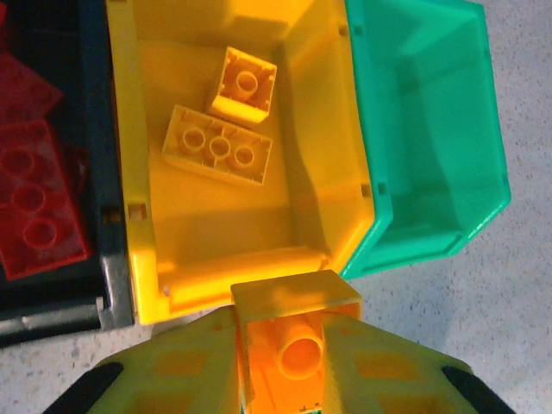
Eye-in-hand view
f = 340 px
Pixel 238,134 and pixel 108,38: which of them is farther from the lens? pixel 238,134
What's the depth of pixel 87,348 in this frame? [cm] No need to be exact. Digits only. 19
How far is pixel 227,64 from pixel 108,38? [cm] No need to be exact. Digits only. 7
